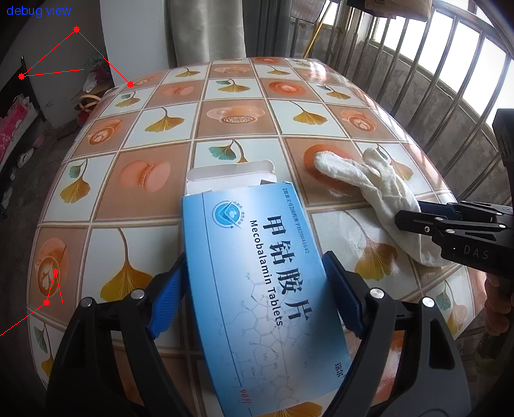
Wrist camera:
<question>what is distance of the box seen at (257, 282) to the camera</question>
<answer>86 millimetres.</answer>
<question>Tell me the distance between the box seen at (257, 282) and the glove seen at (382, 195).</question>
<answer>139 millimetres.</answer>
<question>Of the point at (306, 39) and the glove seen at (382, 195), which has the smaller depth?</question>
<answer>The glove seen at (382, 195).</answer>
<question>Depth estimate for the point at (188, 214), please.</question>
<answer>102 millimetres.</answer>
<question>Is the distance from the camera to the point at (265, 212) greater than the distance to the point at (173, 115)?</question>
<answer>No.</answer>
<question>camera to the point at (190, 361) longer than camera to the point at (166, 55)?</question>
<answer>No.</answer>
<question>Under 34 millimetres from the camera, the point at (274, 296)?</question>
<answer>No.</answer>
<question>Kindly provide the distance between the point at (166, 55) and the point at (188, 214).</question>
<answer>931 millimetres.</answer>
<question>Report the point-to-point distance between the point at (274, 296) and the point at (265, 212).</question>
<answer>43 millimetres.</answer>
